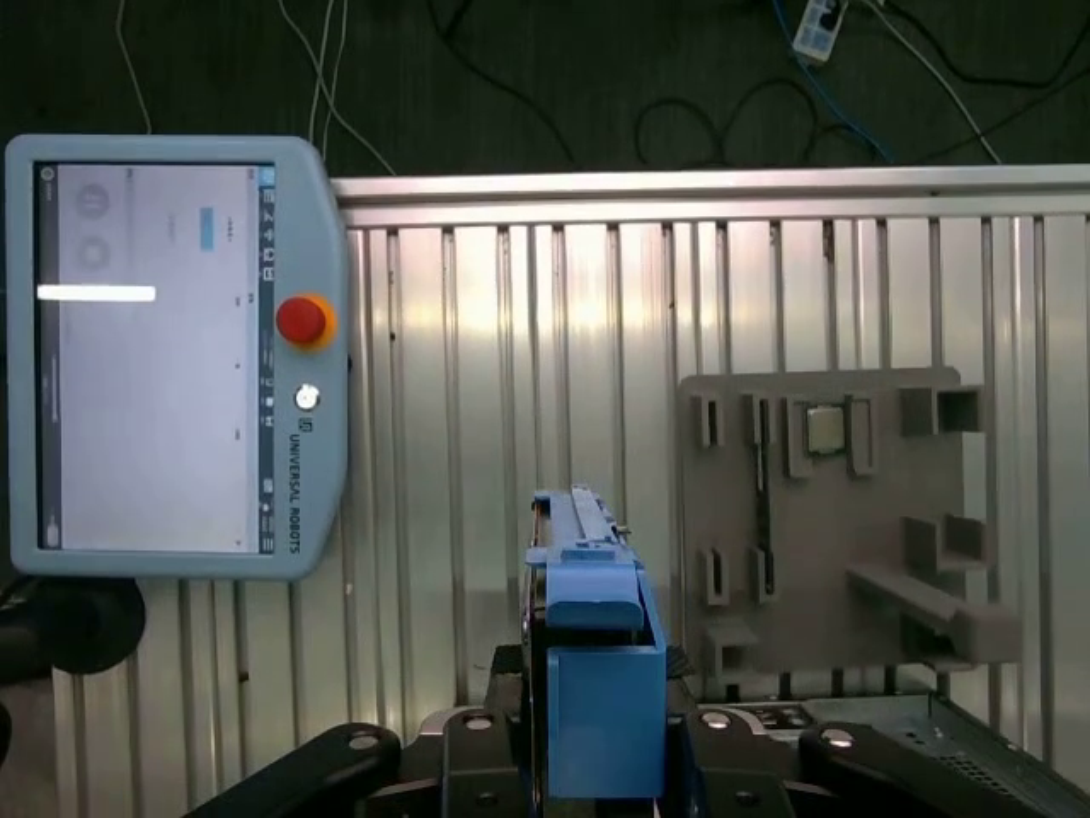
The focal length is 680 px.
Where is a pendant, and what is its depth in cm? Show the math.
Location: (162, 358)
Edges: (176, 137), (176, 576)
Size in the image = 576 - 137 = 439 px
Physical size ~ 29.3 cm
Distance from the camera = focal length * physical size / size in the image = 680 * 29.3 / 439 = 45.4 cm
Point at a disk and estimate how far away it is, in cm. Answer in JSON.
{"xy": [591, 655], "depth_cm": 12.0}
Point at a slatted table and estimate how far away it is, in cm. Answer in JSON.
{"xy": [445, 377], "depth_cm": 48.9}
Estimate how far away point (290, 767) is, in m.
0.099
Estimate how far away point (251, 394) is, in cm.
45.2
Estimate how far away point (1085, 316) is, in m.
0.499
